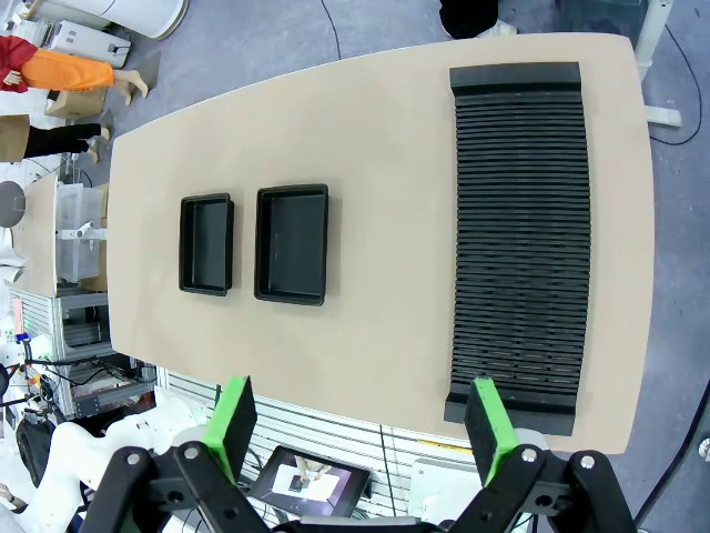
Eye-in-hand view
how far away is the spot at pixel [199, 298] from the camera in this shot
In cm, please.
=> Roughly 77.9 cm from the viewpoint.
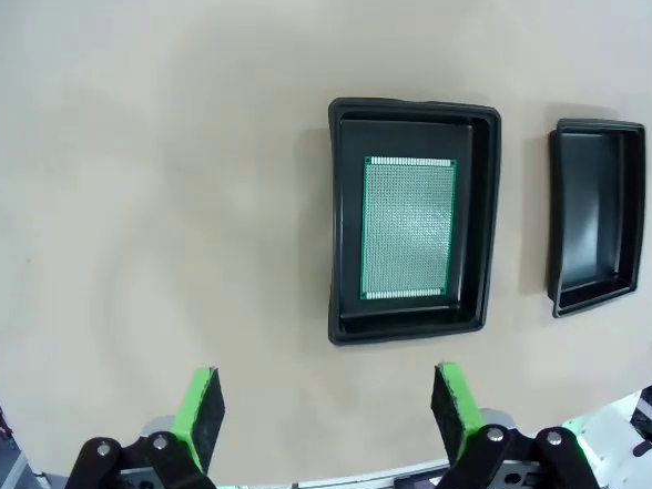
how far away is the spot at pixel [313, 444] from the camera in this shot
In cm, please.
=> Roughly 37.8 cm from the viewpoint.
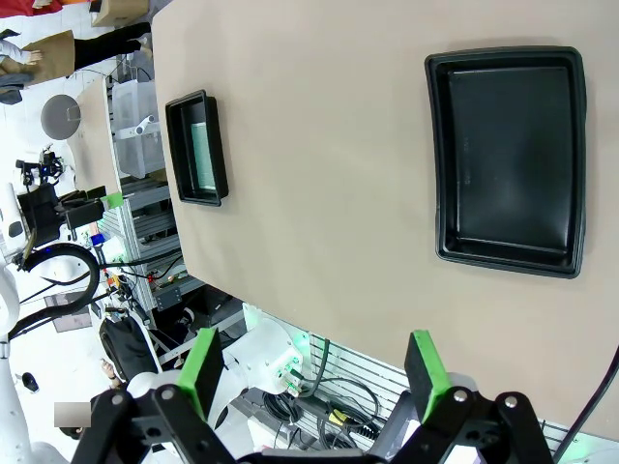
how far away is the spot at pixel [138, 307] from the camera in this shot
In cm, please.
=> Roughly 172.7 cm from the viewpoint.
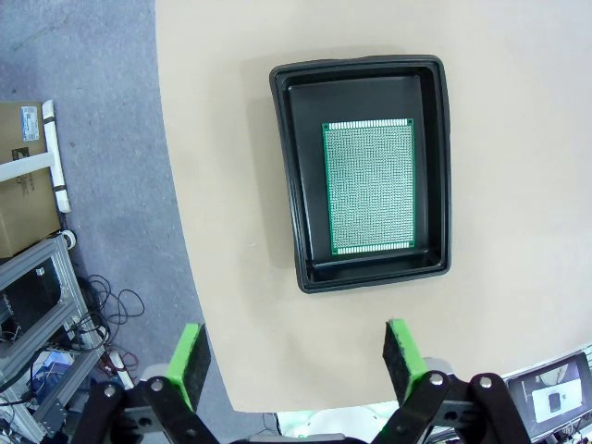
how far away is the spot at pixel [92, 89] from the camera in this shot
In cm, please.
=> Roughly 105.9 cm from the viewpoint.
